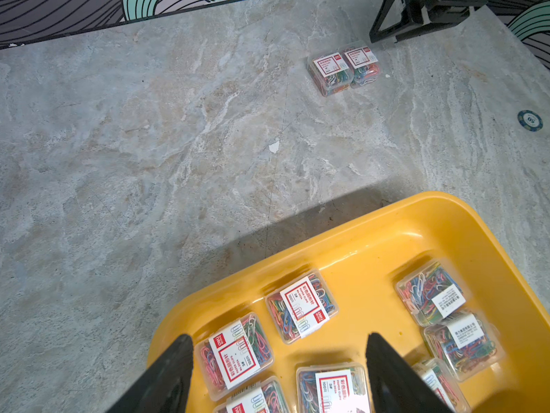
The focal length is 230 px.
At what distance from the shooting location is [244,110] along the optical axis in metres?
0.364

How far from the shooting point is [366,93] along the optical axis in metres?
0.393

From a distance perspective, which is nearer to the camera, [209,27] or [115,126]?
[115,126]

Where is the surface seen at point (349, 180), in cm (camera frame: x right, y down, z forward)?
(10.9, -3.4, 33.4)

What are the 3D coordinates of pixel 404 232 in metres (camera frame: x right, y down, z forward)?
(0.169, 0.032, 0.299)

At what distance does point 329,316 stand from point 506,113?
460 mm

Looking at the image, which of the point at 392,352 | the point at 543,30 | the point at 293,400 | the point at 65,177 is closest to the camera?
the point at 392,352

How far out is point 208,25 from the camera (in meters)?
0.423

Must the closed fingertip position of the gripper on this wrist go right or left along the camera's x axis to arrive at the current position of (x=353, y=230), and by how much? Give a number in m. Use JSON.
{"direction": "right", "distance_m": 0.081}

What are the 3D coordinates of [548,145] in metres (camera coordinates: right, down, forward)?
(0.455, -0.095, 0.378)

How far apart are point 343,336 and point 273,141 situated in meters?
0.259

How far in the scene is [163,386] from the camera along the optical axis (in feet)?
0.232

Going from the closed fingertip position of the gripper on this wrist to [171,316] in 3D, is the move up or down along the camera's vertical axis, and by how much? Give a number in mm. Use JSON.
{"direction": "down", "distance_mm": 36}

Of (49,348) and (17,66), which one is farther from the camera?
(17,66)

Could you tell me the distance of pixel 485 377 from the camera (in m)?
0.249

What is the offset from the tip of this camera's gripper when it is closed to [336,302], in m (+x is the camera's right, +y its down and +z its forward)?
(0.066, 0.046, 0.155)

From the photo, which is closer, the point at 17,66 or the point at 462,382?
the point at 462,382

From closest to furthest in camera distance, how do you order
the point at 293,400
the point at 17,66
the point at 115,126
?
the point at 293,400
the point at 115,126
the point at 17,66

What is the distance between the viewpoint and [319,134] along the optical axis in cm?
35.8

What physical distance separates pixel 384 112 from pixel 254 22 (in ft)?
0.932

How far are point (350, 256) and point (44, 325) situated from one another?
1.151 ft

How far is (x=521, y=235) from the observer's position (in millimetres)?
321

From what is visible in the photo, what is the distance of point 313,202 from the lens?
0.319 m

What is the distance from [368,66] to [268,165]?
23.0 centimetres

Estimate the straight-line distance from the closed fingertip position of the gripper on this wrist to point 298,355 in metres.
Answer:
0.187

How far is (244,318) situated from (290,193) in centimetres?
15.9

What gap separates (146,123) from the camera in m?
0.345
